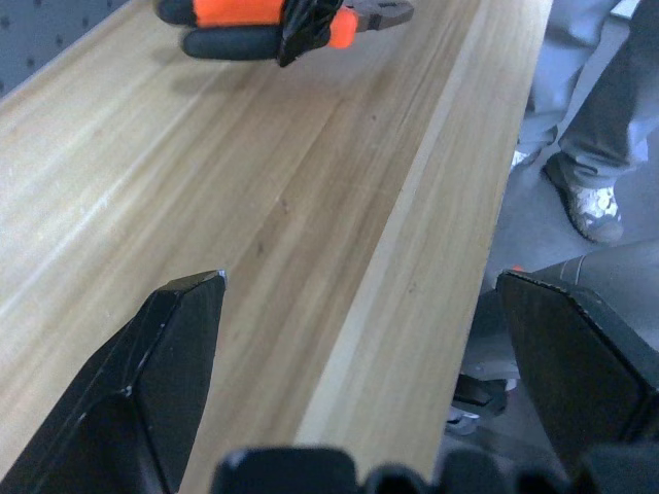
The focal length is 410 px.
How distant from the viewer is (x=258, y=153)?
0.23m

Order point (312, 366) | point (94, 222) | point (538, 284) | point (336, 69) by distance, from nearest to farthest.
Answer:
1. point (538, 284)
2. point (312, 366)
3. point (94, 222)
4. point (336, 69)

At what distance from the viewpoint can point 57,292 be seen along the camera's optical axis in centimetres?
17.8

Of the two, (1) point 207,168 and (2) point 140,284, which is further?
(1) point 207,168

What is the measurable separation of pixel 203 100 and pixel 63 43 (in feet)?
0.33

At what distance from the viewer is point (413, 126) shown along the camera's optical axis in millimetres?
244

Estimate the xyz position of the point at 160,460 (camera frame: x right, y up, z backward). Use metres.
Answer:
(-0.028, -0.035, -0.066)

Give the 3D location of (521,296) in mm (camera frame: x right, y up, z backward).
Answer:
(45, -11, -95)

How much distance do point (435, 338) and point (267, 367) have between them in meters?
0.07

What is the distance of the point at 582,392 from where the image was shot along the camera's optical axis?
0.236ft

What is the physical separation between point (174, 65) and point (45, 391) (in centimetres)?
19.9

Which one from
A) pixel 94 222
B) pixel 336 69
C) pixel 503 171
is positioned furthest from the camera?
pixel 336 69

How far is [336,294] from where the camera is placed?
18.8cm

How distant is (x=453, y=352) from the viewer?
17.8cm

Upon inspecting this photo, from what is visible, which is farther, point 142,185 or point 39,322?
point 142,185

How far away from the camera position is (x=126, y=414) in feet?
0.20

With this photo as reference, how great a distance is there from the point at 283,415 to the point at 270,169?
0.12m

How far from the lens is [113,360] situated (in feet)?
0.21

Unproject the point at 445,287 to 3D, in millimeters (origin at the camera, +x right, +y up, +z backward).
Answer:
(54, -18, -193)

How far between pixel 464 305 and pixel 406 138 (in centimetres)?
10.5

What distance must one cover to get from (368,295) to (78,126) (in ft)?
0.61

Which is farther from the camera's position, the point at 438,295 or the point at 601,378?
the point at 438,295

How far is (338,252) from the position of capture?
19.9 centimetres
